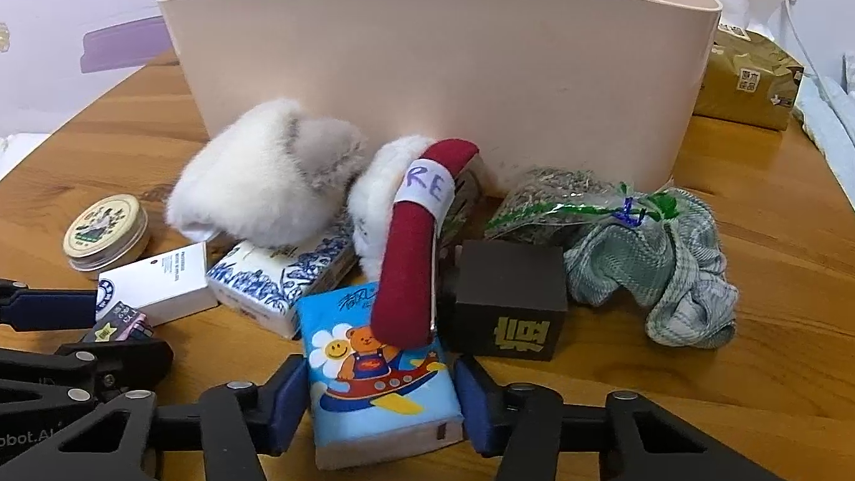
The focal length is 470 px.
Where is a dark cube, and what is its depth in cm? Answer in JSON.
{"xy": [510, 306], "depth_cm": 15.5}
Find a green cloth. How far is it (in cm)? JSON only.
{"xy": [672, 263], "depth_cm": 15.2}
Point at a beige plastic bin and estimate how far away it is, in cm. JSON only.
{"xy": [544, 50], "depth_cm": 16.3}
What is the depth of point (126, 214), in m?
0.231
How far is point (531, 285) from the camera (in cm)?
16.1
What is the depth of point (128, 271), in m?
0.208
